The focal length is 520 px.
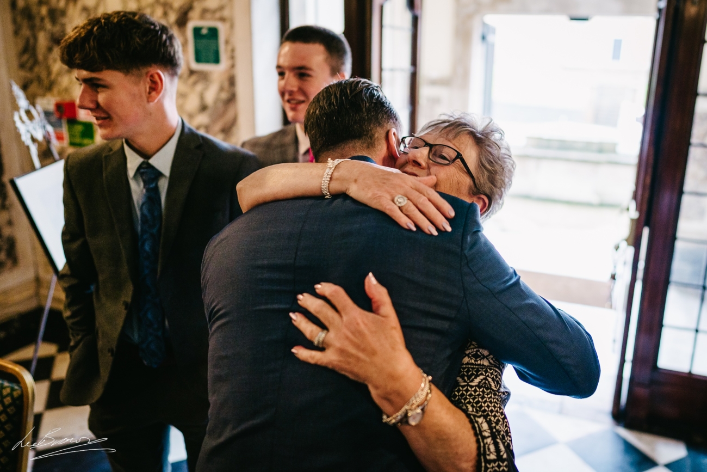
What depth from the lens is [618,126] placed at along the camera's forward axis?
1368cm

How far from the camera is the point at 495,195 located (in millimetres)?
1349

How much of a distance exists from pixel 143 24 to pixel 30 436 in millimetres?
1327

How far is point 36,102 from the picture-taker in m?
3.89

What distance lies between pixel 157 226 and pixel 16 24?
308cm

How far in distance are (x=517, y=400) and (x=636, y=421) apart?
0.71m

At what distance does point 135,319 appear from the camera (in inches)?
74.8

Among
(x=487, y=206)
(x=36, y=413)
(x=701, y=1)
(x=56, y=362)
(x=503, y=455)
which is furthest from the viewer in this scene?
(x=56, y=362)

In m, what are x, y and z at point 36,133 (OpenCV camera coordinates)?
(-1.95, -0.63, 3.21)

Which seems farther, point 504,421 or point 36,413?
point 36,413

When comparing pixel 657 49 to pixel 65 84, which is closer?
pixel 657 49

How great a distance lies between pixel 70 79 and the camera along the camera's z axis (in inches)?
146

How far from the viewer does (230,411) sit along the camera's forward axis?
3.41 feet

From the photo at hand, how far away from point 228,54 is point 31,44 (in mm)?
1760

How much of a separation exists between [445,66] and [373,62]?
21.3 ft

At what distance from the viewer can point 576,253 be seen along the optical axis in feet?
23.4

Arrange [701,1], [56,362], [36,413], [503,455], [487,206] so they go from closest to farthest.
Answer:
1. [503,455]
2. [487,206]
3. [701,1]
4. [36,413]
5. [56,362]

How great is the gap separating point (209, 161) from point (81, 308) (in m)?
0.74

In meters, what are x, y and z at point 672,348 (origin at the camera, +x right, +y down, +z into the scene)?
(1.94, 0.68, 3.17)

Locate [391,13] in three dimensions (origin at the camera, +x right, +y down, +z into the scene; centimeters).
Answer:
(24, -142, 332)

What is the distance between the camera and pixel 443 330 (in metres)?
1.01

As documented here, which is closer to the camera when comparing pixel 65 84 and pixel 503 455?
pixel 503 455

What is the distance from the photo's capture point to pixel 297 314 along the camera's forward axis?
3.33 feet
